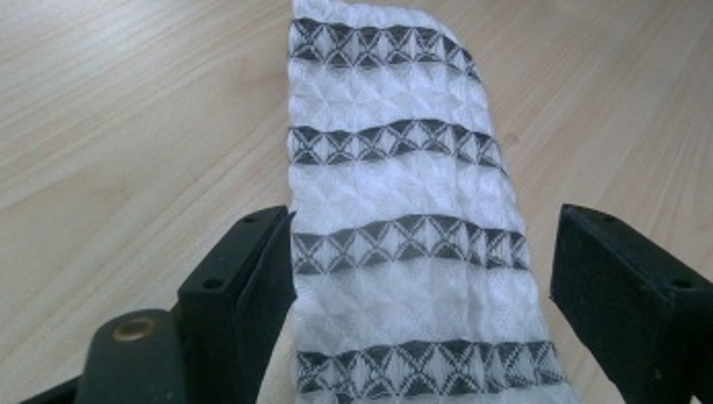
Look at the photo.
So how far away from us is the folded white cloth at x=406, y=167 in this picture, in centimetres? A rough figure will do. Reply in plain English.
The depth of the folded white cloth at x=406, y=167 is 14 centimetres.

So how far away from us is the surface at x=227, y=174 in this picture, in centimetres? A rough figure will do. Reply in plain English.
The depth of the surface at x=227, y=174 is 17 centimetres.

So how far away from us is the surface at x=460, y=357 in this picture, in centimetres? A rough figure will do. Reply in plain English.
The depth of the surface at x=460, y=357 is 11 centimetres.

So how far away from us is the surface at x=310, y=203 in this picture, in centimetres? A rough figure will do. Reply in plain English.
The depth of the surface at x=310, y=203 is 14 centimetres.

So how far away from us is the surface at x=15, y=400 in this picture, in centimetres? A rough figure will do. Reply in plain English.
The depth of the surface at x=15, y=400 is 13 centimetres.

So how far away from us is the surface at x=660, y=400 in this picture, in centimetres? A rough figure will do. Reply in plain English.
The depth of the surface at x=660, y=400 is 7 centimetres.

